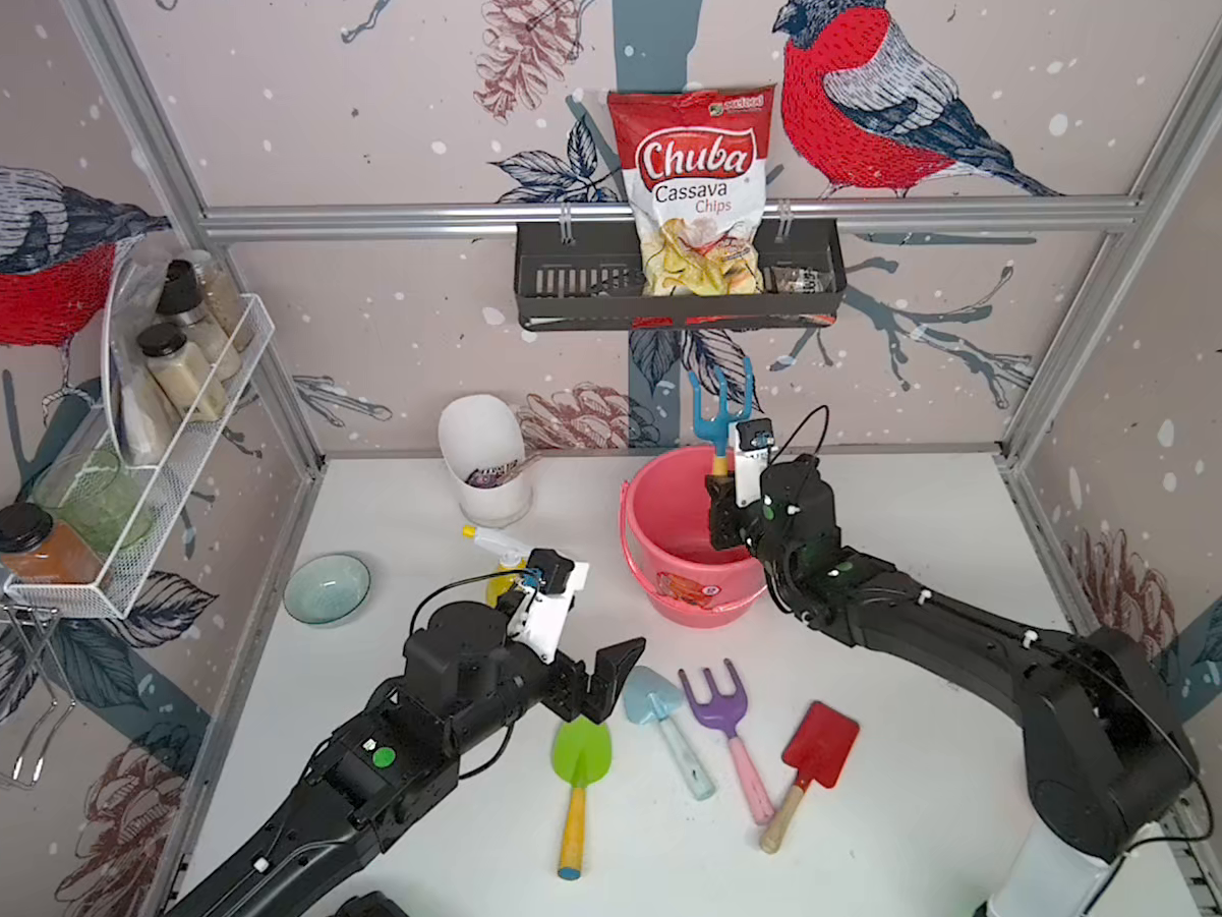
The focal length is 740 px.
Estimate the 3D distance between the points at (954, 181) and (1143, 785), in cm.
77.2
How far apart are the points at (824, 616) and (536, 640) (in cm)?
26.0
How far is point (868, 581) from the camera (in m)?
0.653
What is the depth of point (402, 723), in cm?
56.7
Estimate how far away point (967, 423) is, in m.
1.252
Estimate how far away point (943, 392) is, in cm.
122.0
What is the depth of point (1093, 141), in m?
0.915
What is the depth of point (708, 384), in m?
1.210
